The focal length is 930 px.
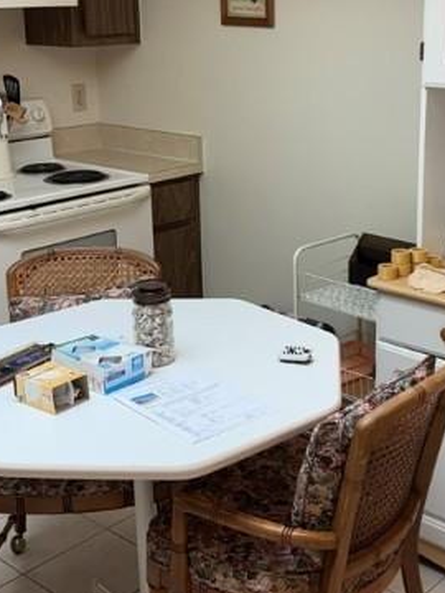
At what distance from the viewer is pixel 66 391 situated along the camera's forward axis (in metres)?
2.01

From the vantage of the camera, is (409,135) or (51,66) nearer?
(409,135)

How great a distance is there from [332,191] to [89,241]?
0.95 meters

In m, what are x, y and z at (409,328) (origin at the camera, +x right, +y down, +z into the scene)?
(0.53, 0.09, 2.61)

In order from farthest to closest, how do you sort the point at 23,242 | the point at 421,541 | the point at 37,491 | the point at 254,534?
the point at 23,242
the point at 421,541
the point at 37,491
the point at 254,534

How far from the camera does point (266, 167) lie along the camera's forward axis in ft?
11.9

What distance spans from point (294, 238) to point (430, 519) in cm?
132

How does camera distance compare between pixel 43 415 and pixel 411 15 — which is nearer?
pixel 43 415

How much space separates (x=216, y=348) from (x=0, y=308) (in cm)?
123

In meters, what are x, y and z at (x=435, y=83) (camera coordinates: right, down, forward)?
(0.59, -0.59, 2.52)

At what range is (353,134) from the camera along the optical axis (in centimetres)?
328

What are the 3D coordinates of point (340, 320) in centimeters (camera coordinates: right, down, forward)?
(44, 9, 345)

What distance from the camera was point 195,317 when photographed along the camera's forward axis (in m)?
2.53

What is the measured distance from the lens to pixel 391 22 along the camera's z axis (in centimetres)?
305

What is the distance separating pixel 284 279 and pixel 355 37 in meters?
1.02

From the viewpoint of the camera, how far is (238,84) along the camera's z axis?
3.64 meters

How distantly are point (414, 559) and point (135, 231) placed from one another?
1.89 metres

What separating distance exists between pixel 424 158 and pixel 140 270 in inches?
36.6

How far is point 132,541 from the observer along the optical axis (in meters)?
2.97

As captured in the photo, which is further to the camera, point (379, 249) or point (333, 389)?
point (379, 249)

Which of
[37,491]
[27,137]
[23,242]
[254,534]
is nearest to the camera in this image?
[254,534]

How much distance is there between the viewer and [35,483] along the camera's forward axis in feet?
7.68

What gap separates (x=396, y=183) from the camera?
3190 millimetres
